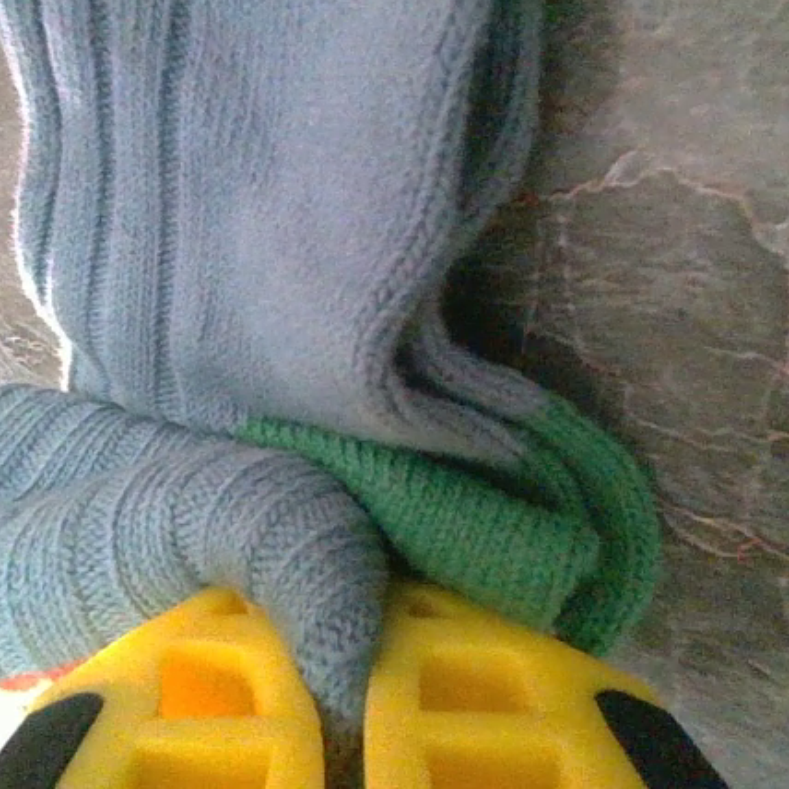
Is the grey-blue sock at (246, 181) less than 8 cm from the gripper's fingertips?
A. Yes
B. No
A

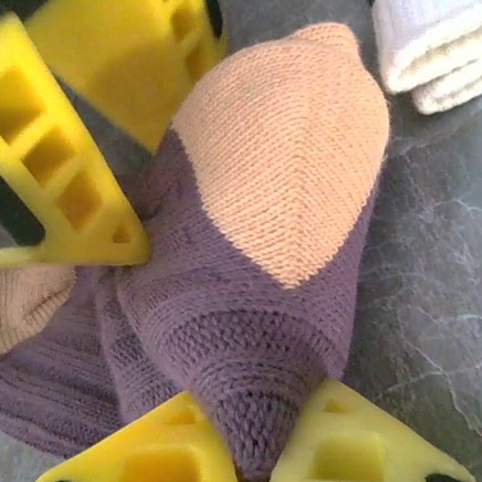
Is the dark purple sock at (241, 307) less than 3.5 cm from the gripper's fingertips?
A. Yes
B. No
A

